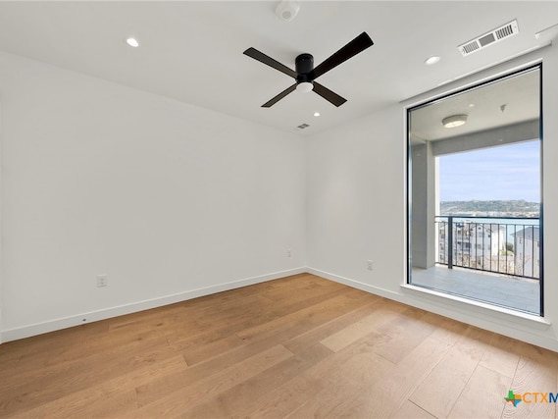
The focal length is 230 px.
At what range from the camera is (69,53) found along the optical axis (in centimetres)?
215

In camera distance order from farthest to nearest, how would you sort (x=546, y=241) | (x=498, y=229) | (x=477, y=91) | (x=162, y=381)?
(x=498, y=229) > (x=477, y=91) > (x=546, y=241) > (x=162, y=381)

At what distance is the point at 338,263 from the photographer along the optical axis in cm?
402

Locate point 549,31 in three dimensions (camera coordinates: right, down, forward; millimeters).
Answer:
(2207, -1450, 1934)

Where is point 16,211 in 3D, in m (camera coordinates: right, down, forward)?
(-2.52, 0.02, 2.17)

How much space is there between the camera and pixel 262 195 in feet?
13.2

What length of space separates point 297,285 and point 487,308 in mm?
2329

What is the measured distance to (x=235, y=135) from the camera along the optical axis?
12.1 feet

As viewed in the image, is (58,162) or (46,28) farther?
(58,162)

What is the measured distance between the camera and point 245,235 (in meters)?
3.81

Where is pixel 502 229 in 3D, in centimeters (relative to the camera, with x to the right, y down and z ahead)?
(319, 28, 337)

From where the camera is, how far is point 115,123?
267 cm

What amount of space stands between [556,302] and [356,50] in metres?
2.77

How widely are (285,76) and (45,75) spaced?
2.44 metres

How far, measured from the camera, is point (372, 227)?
355 centimetres

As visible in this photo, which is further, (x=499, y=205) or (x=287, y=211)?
(x=287, y=211)

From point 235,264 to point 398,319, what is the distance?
2.32 meters

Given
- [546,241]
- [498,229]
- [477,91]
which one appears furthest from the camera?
[498,229]

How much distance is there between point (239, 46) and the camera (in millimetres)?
2069

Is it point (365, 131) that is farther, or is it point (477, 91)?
point (365, 131)

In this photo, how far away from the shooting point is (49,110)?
7.61 feet

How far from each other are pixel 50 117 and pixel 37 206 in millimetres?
919

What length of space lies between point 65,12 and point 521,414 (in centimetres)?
412
